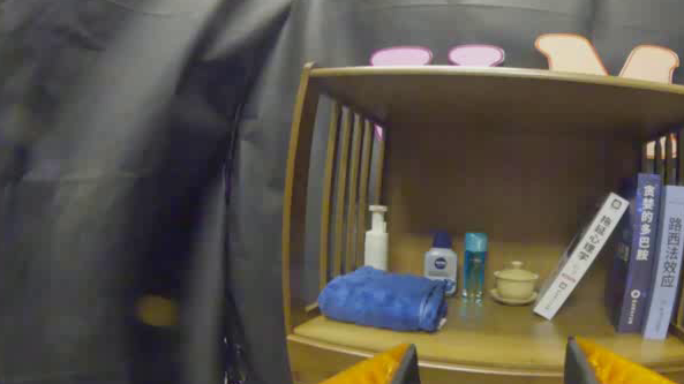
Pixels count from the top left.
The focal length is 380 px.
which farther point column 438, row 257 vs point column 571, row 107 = point column 438, row 257
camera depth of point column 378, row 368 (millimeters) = 122
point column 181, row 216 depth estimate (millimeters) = 802
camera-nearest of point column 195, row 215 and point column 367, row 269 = point column 367, row 269
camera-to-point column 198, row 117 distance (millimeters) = 775
